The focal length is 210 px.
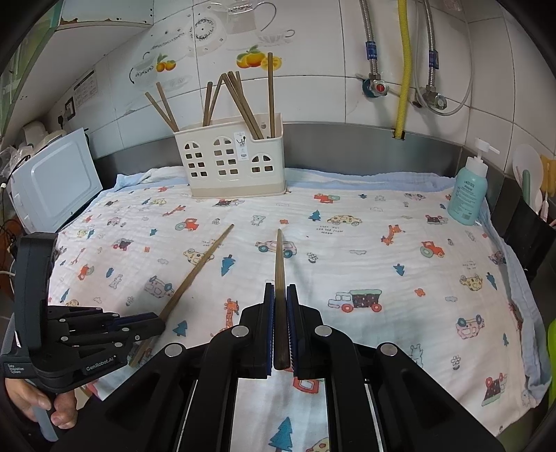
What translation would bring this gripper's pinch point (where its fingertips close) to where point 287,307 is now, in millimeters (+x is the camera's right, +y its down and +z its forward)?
(4, -1, -25)

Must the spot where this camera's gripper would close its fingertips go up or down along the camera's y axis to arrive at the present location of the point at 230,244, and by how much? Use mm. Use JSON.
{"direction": "up", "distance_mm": 26}

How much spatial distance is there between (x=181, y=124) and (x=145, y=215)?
267 millimetres

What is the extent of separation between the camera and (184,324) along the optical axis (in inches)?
7.60

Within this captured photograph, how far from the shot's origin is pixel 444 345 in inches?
5.55

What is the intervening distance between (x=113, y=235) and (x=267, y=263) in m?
0.323

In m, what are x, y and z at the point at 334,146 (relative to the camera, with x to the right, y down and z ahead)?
(0.123, -0.194, 0.422)

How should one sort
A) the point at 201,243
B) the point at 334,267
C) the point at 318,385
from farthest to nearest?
the point at 201,243, the point at 334,267, the point at 318,385

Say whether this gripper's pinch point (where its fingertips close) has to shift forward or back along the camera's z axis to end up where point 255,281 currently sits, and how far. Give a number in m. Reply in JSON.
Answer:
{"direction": "forward", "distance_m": 0.107}

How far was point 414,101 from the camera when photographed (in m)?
0.327

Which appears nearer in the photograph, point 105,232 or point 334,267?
point 334,267

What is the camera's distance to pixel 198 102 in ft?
1.380

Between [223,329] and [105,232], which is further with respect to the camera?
[105,232]

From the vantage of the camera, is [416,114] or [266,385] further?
[416,114]

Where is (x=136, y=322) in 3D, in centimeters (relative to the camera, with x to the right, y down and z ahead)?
(-13.4, 8.1, 16.0)

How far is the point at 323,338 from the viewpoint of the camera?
75mm

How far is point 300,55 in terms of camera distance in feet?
1.064

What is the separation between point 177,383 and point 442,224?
0.395 meters

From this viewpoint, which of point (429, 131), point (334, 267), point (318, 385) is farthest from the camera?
point (429, 131)

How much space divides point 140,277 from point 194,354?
0.236 meters

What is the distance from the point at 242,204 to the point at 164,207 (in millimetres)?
172

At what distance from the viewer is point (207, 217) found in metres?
0.345

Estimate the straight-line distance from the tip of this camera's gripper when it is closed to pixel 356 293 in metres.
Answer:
0.118

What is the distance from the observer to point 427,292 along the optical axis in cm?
19.3

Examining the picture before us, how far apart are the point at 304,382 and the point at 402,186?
16.34 inches

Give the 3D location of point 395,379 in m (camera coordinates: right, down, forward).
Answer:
(0.039, 0.047, 0.050)

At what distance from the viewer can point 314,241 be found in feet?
0.922
